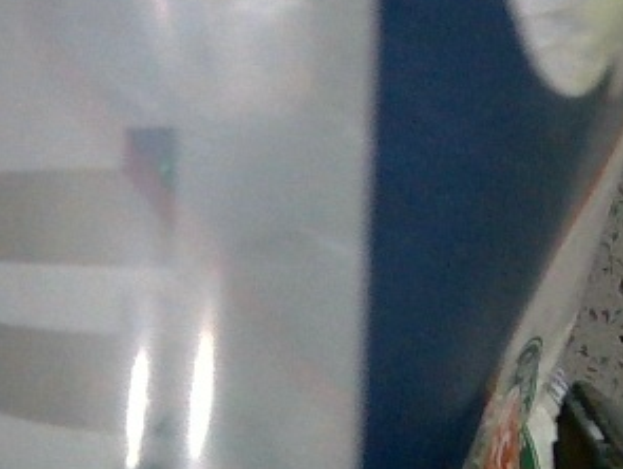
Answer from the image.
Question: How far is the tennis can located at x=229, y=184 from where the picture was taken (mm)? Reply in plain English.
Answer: The range from the camera to the tennis can located at x=229, y=184 is 61 millimetres.

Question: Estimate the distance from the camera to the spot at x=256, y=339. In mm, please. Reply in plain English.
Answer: The camera's distance to the spot at x=256, y=339 comes out to 61 millimetres.

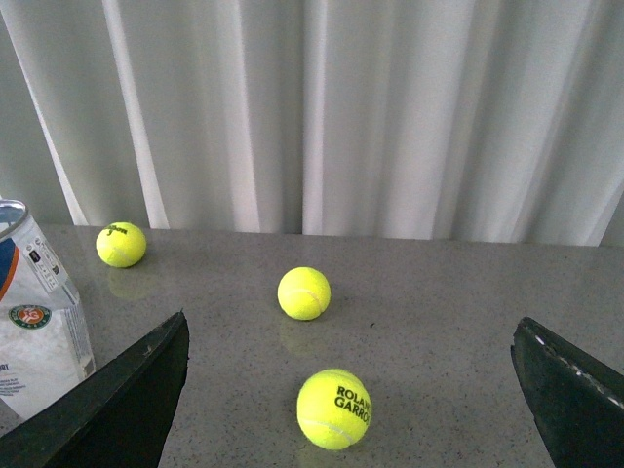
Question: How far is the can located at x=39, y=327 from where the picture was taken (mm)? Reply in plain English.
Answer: The range from the camera to the can located at x=39, y=327 is 307 millimetres.

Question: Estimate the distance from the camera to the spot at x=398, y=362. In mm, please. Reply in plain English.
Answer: The camera's distance to the spot at x=398, y=362 comes out to 457 millimetres.

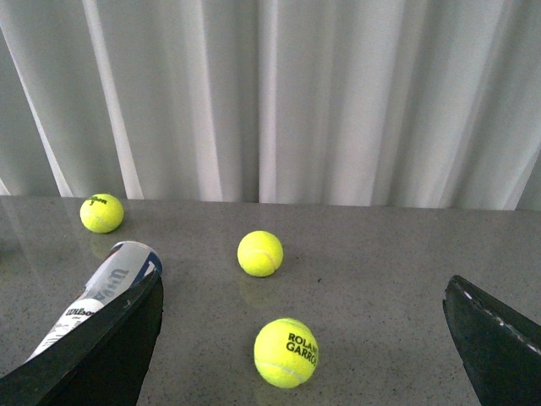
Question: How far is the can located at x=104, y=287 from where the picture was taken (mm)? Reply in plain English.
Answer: The range from the camera to the can located at x=104, y=287 is 367 millimetres.

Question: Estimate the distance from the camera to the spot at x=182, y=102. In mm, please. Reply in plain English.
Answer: The camera's distance to the spot at x=182, y=102 comes out to 643 millimetres.

